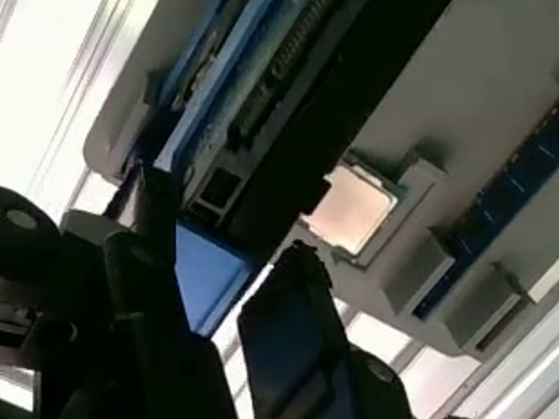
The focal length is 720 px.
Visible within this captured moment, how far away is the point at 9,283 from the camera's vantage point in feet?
0.318

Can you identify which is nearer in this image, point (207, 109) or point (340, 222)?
point (207, 109)

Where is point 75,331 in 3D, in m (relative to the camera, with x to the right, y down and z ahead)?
(-0.031, 0.018, 0.105)

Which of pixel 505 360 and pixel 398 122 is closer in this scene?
pixel 398 122

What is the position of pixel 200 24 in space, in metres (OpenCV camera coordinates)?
(-0.030, -0.069, 0.277)

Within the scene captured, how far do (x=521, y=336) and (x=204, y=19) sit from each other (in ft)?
0.719

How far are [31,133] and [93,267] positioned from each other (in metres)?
0.209

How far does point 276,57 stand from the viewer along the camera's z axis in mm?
144

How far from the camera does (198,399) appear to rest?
0.083 meters

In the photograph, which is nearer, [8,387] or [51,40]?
[51,40]

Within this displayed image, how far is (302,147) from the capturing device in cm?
14.8

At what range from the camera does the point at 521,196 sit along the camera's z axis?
300 millimetres

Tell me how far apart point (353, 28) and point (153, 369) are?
0.267ft

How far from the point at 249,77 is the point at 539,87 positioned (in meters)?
0.190

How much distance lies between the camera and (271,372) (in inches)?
5.19

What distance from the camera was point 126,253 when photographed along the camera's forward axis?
0.358 ft

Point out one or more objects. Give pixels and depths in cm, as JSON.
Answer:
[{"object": "disk", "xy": [318, 37], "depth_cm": 14.1}]

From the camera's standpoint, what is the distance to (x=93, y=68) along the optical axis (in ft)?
0.954
